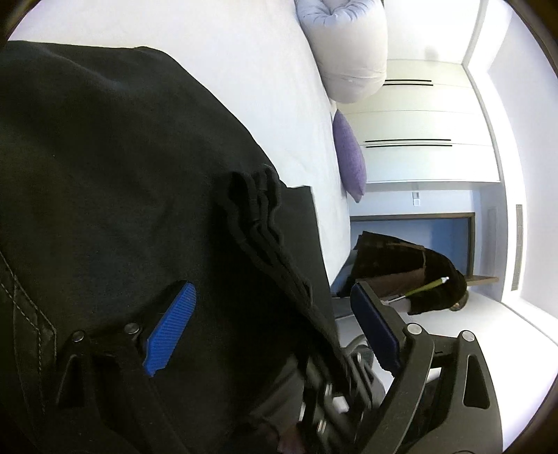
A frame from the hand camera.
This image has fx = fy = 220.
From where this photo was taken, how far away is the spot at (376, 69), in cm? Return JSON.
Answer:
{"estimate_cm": 60.7}
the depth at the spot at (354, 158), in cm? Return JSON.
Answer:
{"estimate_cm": 77.9}
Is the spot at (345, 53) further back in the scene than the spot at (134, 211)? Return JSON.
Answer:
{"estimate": true}
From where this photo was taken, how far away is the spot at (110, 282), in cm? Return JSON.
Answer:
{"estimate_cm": 7.8}
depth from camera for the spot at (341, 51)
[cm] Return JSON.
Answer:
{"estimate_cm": 55.3}
